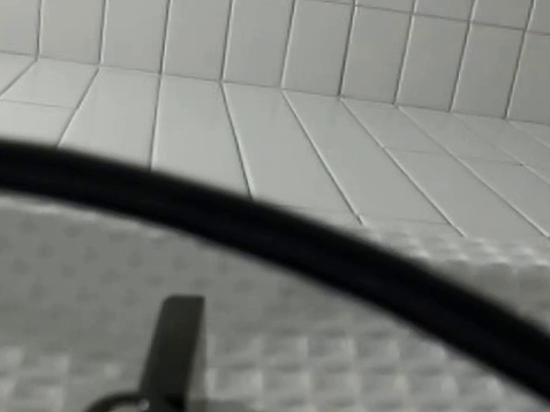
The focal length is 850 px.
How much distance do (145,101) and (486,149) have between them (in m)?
0.370

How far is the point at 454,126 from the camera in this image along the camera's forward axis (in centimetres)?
102.9

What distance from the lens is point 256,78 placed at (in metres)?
1.070

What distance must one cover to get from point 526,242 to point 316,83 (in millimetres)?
507

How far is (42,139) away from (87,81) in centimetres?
26.6

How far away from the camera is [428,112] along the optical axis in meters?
1.088

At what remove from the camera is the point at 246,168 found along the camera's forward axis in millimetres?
702

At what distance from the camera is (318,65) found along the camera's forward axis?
3.523 feet

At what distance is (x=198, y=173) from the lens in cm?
66.6

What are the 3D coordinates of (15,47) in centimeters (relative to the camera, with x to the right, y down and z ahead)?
(-31.2, -19.0, 102.6)

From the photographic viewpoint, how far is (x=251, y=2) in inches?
40.97

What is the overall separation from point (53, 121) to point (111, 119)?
0.195 feet

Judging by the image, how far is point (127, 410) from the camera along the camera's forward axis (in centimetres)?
11.3

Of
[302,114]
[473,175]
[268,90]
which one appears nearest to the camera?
[473,175]

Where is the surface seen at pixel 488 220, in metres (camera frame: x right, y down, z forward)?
(0.168, 0.011, 0.664)

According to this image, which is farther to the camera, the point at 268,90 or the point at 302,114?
the point at 268,90

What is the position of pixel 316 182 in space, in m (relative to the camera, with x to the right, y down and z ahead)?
(0.034, -0.019, 0.690)

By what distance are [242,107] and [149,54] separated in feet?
0.583

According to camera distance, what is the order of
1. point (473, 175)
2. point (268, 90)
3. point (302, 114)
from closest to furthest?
point (473, 175)
point (302, 114)
point (268, 90)

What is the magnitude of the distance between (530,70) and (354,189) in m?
0.526

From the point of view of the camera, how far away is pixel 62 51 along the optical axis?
103.4 centimetres

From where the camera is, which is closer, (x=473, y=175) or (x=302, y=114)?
(x=473, y=175)
